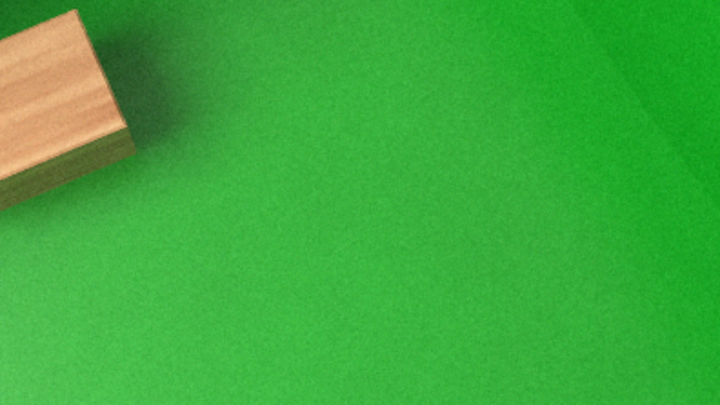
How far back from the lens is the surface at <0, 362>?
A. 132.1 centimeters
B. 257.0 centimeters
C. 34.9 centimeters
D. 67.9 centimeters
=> D
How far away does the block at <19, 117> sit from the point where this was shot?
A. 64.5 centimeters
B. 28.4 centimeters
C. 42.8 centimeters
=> A
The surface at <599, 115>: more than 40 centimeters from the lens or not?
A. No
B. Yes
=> B
